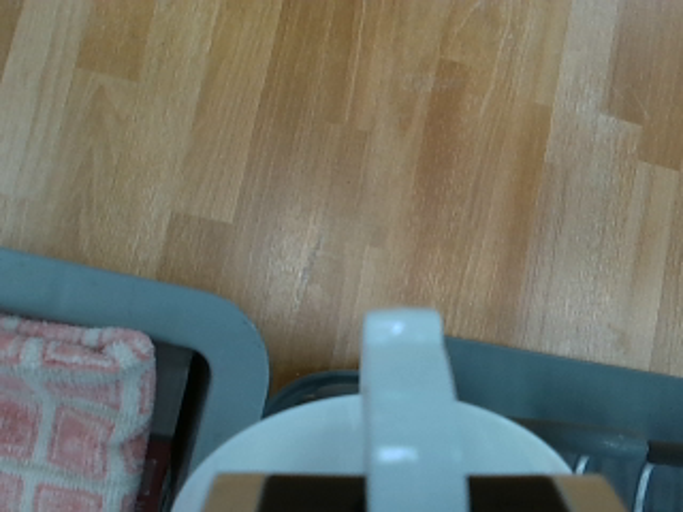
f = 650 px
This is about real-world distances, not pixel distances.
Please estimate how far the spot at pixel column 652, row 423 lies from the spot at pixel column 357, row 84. Approx. 218 millimeters.
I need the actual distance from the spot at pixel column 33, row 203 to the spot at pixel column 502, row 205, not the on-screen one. Approx. 218 millimeters.
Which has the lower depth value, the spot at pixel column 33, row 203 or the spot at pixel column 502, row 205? The spot at pixel column 33, row 203.
